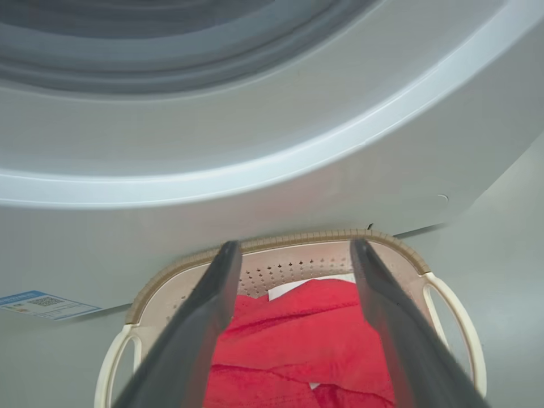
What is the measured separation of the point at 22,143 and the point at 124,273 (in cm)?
13.6

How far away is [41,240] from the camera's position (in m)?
0.160

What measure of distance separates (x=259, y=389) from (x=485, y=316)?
29.9 centimetres

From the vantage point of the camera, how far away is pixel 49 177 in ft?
0.460

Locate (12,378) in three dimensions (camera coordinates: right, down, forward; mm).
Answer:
(-280, 188, 304)

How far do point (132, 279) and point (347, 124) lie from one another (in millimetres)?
212

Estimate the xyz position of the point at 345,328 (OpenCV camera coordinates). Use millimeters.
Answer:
(65, 110, 242)

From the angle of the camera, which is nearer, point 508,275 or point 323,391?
point 323,391

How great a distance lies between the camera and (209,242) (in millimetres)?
215

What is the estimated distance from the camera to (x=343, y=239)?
23.9cm

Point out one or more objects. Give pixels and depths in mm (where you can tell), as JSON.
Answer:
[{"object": "basket", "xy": [327, 235], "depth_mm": 237}, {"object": "clothes", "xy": [298, 334], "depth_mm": 243}, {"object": "blue sticker", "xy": [38, 304]}]

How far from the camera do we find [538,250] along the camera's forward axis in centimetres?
37.8

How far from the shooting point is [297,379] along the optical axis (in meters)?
0.236

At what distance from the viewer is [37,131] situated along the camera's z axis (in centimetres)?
11.7

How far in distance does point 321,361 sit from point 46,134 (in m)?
0.242

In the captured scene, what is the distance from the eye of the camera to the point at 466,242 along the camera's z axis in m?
0.383

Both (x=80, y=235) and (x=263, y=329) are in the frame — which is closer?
(x=80, y=235)

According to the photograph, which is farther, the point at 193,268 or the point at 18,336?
the point at 18,336
